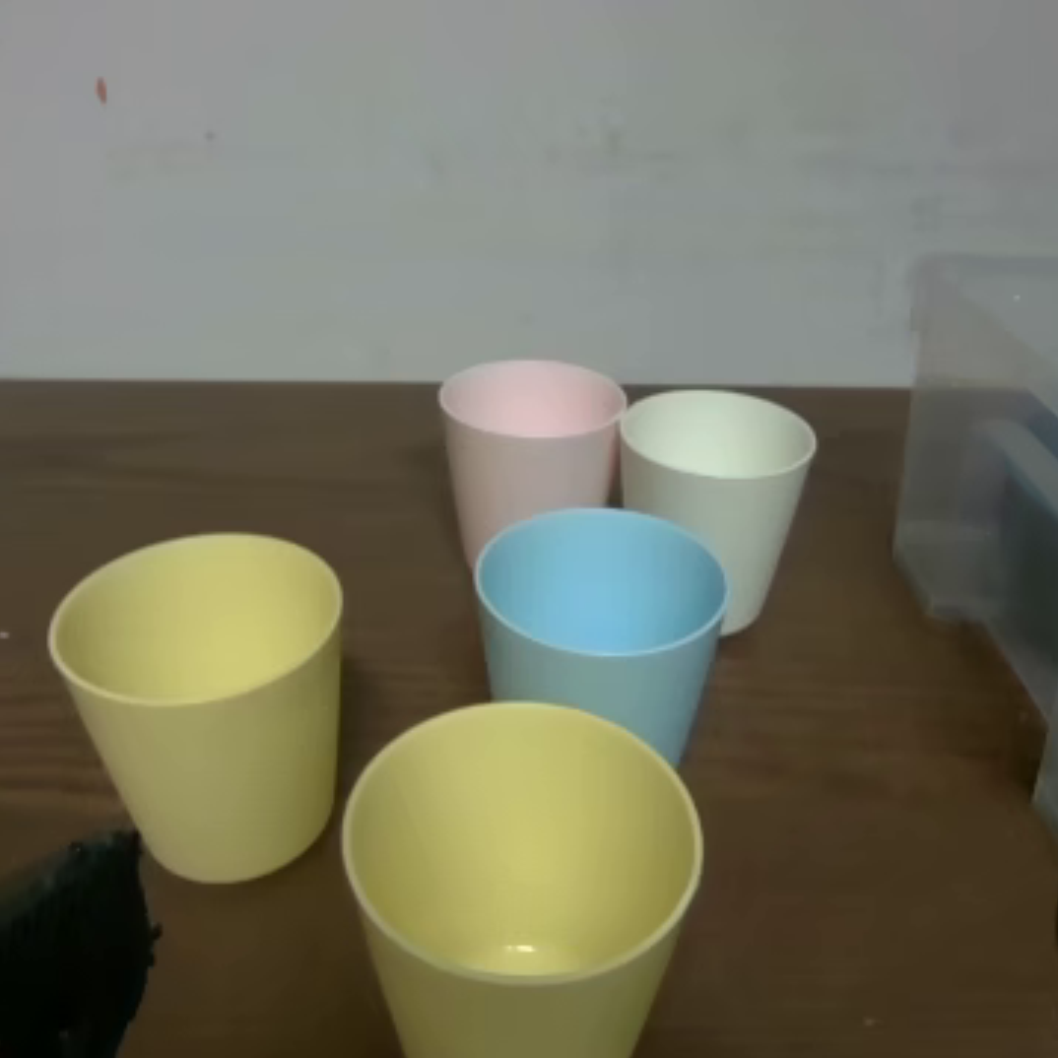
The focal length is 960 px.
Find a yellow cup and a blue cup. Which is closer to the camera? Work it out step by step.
Yellow cup: at (196, 639), depth: about 29.3 cm
Blue cup: at (601, 592), depth: about 32.3 cm
Compare the depths: 29.3 < 32.3
Closer to the camera: yellow cup
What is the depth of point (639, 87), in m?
0.513
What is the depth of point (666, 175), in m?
0.539
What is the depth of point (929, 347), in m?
0.404
